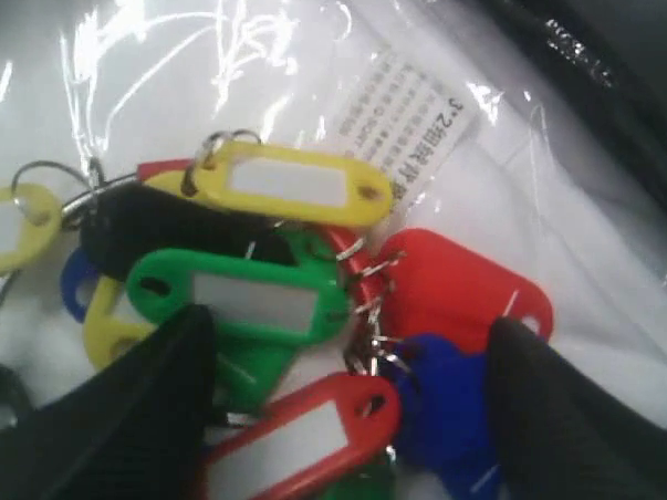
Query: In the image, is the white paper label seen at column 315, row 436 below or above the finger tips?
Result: Below
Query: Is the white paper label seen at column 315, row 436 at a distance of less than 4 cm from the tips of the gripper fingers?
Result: Yes
